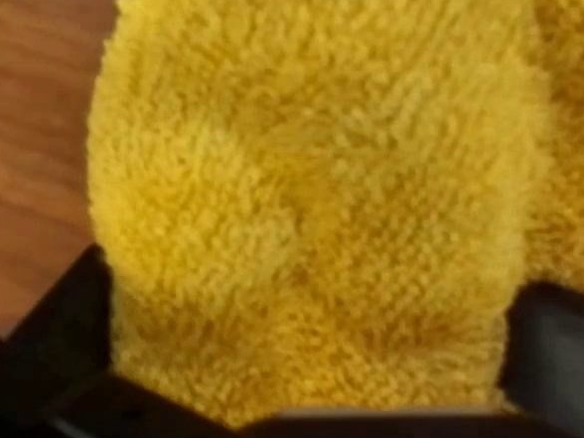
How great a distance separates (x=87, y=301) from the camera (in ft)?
0.411

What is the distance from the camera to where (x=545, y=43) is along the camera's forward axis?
0.122 metres

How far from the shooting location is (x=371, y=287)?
13.4cm

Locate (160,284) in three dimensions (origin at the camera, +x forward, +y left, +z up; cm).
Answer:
(13.2, 2.4, -1.2)

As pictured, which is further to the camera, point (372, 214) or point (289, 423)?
point (372, 214)

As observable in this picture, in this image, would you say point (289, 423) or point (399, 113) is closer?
point (289, 423)

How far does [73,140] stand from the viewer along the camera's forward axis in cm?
13.9

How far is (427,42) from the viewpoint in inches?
4.72

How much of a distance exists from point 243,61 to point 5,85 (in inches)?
1.97

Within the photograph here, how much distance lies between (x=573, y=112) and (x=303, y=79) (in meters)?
0.044

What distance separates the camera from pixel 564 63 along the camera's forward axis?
0.403 ft

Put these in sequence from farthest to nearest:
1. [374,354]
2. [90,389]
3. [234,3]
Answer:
[374,354], [234,3], [90,389]

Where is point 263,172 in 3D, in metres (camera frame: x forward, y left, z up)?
(0.129, 0.005, 0.008)

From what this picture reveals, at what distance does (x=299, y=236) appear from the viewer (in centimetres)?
13.4

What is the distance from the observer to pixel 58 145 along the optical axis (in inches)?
5.48

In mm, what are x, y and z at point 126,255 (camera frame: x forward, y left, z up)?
(131, 30, -7)

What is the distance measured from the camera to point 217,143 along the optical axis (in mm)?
127

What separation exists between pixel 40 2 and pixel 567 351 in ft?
0.376

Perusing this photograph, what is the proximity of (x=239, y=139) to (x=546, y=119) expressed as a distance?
51 mm

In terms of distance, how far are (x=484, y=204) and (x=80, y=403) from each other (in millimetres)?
74

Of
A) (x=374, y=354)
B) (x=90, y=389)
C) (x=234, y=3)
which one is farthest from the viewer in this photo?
(x=374, y=354)
